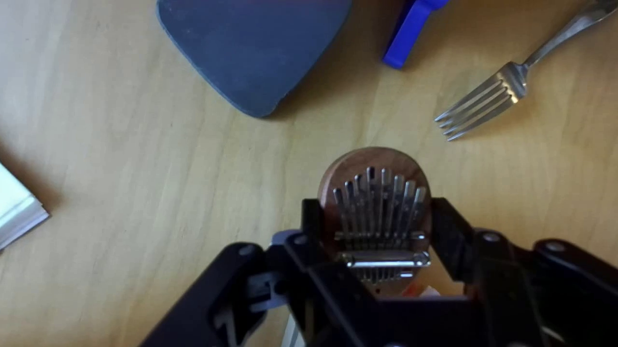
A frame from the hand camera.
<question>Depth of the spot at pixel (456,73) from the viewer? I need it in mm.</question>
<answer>271 millimetres</answer>
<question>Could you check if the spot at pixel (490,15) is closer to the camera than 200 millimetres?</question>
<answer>no</answer>
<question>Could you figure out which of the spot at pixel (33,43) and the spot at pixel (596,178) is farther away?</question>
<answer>the spot at pixel (596,178)</answer>
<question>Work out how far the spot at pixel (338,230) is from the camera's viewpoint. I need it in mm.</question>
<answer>157 millimetres</answer>
